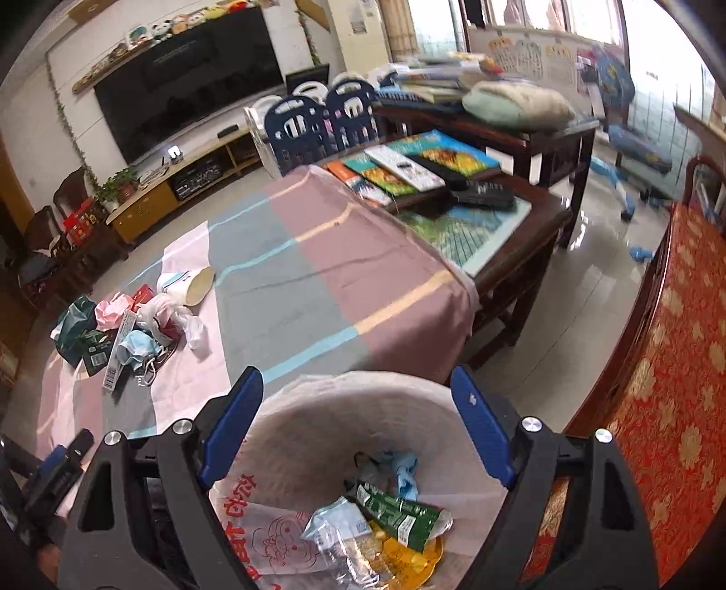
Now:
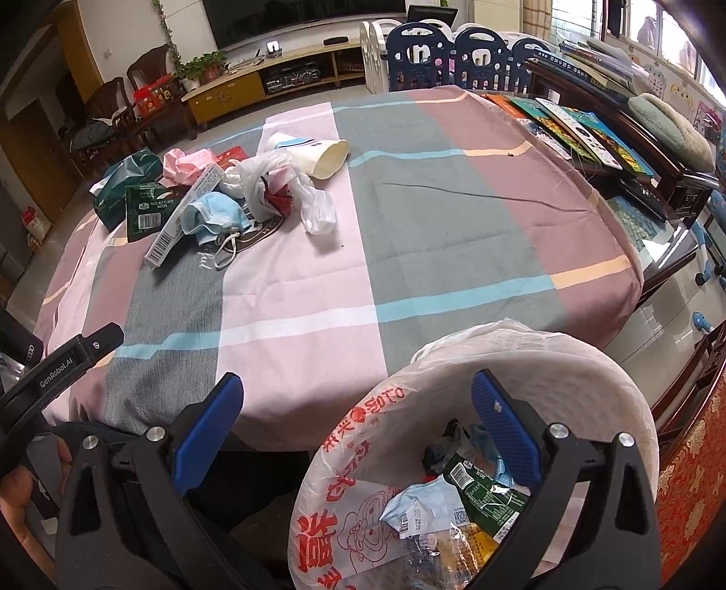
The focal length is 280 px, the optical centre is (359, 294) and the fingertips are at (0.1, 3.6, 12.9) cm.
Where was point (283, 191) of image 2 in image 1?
[169, 324]
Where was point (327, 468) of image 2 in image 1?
[216, 491]
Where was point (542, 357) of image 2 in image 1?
[340, 394]
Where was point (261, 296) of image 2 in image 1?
[173, 397]
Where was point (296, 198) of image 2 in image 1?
[179, 326]
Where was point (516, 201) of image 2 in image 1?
[331, 269]
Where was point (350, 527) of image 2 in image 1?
[261, 539]
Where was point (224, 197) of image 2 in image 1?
[140, 333]
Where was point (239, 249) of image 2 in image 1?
[157, 369]
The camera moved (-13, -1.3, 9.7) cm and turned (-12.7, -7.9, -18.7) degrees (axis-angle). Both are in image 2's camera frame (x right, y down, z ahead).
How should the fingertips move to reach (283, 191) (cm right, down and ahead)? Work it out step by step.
Match in image 1: (169, 324)
Lens distortion: too large to triangulate
Estimated depth: about 24.7 cm
Right of the camera: about -7.2 cm
Down from the camera: about -9.8 cm
Offset = (right, down, depth) - fingertips = (-7.2, -9.8, 24.7) - (0.1, 3.6, 12.9) = (-7.3, -13.4, 11.8) cm
Between the fingers? no
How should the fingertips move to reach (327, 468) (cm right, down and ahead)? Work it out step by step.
Match in image 1: (216, 491)
Lens distortion: too large to triangulate
Estimated depth: about 14.3 cm
Right of the camera: about -1.9 cm
Down from the camera: about 10.4 cm
Offset = (right, down, depth) - fingertips = (-1.9, 10.4, 14.3) - (0.1, 3.6, 12.9) = (-2.0, 6.8, 1.4) cm
Between the fingers? no
